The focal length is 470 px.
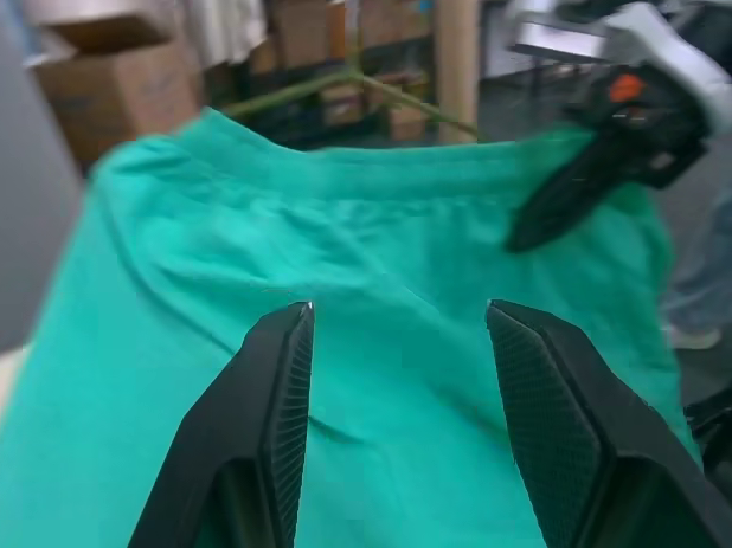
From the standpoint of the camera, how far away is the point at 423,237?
25.3 centimetres

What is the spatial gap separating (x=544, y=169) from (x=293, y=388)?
0.701ft

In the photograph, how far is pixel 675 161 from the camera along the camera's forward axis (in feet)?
0.731

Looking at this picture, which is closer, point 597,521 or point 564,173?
point 597,521

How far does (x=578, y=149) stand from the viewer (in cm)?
23.6

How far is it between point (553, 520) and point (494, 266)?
0.190 metres

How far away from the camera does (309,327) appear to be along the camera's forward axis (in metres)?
0.099

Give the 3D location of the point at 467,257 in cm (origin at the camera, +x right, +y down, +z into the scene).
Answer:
(5.5, -0.9, 25.3)

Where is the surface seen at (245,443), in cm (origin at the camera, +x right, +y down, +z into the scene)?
(-1.6, 2.3, 6.2)

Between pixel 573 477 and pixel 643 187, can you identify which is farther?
pixel 643 187

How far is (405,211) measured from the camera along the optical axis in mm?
255

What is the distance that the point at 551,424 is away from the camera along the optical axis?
7.3 centimetres

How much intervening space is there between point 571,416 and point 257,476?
4.5 cm

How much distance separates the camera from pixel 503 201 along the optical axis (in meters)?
0.254

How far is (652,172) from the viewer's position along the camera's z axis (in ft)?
0.749

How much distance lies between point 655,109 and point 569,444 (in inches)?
7.95

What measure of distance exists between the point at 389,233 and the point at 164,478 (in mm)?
201

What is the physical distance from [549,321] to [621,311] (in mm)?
201

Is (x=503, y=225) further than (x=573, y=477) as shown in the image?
Yes

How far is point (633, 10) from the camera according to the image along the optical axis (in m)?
0.210

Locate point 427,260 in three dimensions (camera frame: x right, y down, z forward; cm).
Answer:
(3.3, -0.7, 25.2)
